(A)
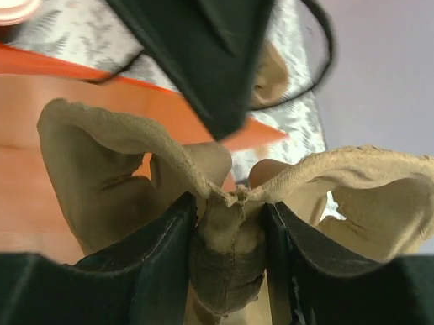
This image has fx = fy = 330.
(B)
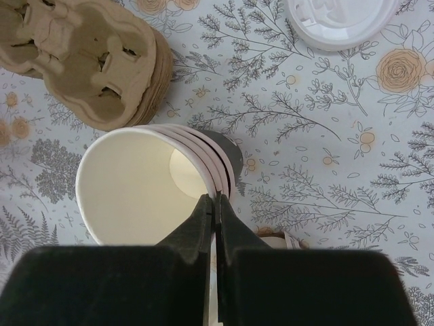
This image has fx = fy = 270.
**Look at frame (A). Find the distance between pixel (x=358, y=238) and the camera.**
I'd estimate 0.161 m.

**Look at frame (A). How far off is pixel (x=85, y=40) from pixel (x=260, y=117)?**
~0.310 m

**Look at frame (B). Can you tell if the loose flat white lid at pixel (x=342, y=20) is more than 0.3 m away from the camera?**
nope

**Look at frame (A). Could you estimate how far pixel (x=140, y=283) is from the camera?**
Maybe 0.061 m.

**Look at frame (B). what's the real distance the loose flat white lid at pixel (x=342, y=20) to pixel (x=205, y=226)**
Approximately 0.228 m.

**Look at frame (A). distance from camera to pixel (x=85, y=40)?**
Maybe 0.444 m.

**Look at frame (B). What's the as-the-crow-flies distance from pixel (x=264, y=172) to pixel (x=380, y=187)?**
About 0.115 m, straight-line.

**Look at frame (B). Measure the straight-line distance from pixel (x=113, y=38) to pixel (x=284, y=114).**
They're about 0.191 m apart.

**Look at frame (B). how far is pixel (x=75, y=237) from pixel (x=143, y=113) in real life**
approx 0.239 m

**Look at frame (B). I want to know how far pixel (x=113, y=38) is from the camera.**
It's 0.268 m away.

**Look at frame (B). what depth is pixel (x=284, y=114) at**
That's 0.274 m.

